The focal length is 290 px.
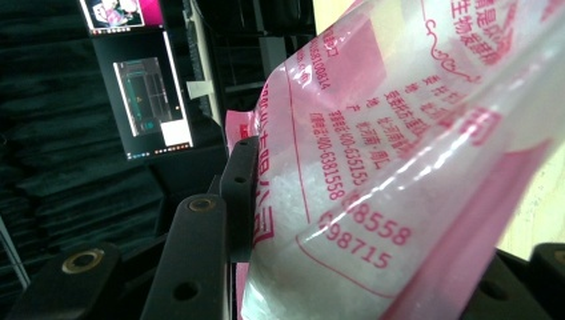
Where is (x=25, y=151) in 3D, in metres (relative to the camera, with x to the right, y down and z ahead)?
(-1.625, -0.051, 1.822)

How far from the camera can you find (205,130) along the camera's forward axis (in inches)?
66.41

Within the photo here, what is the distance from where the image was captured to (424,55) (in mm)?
94

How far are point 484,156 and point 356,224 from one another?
3.0 cm

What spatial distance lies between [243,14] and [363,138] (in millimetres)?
1277

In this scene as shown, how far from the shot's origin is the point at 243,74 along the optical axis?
1770 mm

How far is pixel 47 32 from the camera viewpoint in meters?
1.718

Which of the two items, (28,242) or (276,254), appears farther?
(28,242)

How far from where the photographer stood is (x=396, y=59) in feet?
0.327

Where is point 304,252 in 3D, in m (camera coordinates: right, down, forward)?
(0.006, 0.022, 0.069)

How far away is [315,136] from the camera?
0.302 ft

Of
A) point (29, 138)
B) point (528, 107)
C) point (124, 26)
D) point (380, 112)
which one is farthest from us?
point (29, 138)

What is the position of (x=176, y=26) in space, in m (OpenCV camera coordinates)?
(-0.557, -0.711, 1.528)

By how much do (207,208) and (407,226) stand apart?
0.049 meters

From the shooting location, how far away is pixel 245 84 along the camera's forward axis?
5.557ft

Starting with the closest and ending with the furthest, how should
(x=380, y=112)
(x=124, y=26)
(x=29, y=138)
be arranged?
(x=380, y=112) < (x=124, y=26) < (x=29, y=138)

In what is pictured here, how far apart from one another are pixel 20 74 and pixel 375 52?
7.664 feet

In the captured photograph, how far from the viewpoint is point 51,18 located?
170.8 cm

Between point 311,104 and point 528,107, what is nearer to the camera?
point 528,107

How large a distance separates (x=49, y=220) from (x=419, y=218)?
2.489 metres

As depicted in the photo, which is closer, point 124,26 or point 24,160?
point 124,26

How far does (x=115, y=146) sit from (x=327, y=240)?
2.159 m

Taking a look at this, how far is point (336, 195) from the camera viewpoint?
7.5 cm
